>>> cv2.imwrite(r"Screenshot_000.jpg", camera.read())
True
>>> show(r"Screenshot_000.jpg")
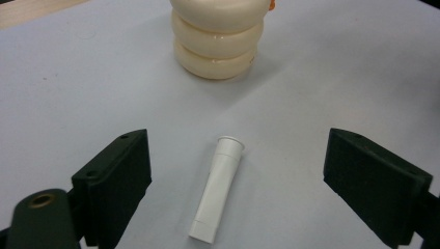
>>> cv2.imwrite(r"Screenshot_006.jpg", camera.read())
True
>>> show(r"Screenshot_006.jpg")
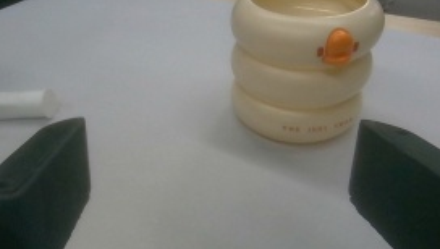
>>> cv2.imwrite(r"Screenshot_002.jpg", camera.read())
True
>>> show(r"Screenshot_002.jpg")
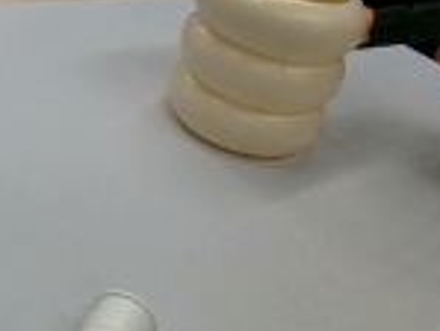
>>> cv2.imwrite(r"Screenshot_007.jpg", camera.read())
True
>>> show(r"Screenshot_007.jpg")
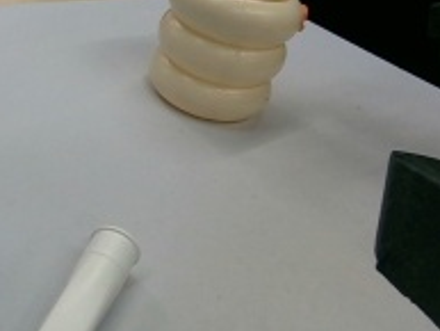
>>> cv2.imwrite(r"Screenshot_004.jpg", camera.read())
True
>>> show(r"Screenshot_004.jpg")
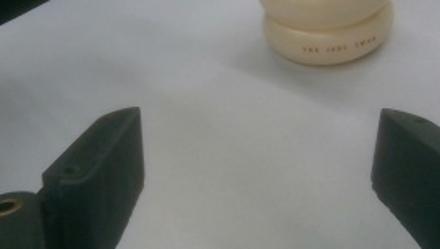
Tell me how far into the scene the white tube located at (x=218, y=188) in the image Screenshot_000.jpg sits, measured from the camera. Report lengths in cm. approx. 19.0 centimetres
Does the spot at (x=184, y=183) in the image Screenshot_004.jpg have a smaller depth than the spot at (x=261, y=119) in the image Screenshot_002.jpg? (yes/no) yes
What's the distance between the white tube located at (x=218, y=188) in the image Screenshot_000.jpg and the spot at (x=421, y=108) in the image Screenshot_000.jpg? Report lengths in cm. approx. 28.8 centimetres
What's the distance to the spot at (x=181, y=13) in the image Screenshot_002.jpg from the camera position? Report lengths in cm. approx. 59.0 centimetres
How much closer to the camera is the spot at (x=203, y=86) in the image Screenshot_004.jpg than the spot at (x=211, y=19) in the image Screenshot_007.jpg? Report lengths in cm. 6.1 centimetres
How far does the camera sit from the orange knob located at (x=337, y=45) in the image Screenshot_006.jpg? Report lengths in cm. approx. 21.6 centimetres
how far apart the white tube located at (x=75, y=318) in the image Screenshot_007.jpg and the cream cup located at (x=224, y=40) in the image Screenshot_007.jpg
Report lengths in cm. approx. 22.8 centimetres
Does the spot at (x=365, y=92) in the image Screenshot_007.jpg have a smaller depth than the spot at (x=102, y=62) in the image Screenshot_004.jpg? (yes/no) no
